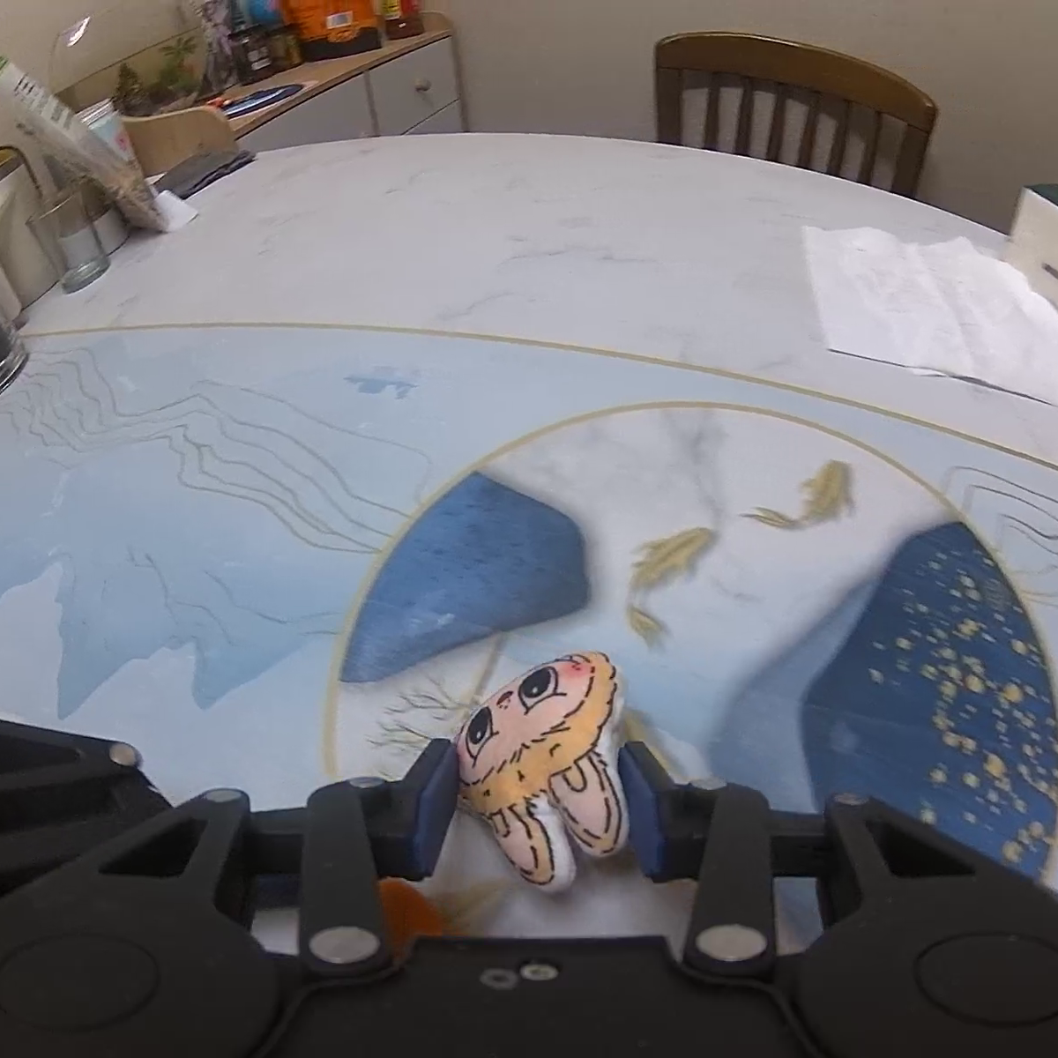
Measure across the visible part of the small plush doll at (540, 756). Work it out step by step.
Physical size ≈ 4.9 cm
Edges: (536, 668), (547, 890)
Size in pixels = √((547 - 536)² + (890 - 668)²) = 222 px
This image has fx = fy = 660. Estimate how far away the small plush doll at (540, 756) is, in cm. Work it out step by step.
Distance = focal length · physical size / size in pixels = 660 · 4.9 / 222 = 14.6 cm
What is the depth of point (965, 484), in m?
0.230
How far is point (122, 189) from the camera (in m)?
0.387
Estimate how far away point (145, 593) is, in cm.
22.6
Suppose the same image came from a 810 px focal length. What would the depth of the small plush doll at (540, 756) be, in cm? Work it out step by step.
Distance = focal length · physical size / size in pixels = 810 · 4.9 / 222 = 17.9 cm
